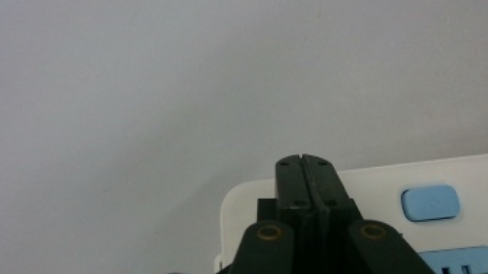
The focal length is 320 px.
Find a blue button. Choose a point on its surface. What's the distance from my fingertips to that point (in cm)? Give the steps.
Where the fingertips would meet: at (302, 180), depth ~ 11.4 cm
Blue button: at (430, 203), depth ~ 11.1 cm
Ahead = object depth - fingertip depth = 11.1 - 11.4 = -0.3 cm
Right of the fingertips ~ 4.5 cm
Down from the fingertips ~ 0.8 cm
Total distance = sqrt(ahead**2 + right**2 + down**2) = sqrt((-0.3)**2 + 4.5**2 + 0.8**2) = 4.6 cm
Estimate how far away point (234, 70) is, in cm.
17.0
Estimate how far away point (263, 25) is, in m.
0.178
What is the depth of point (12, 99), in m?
0.177
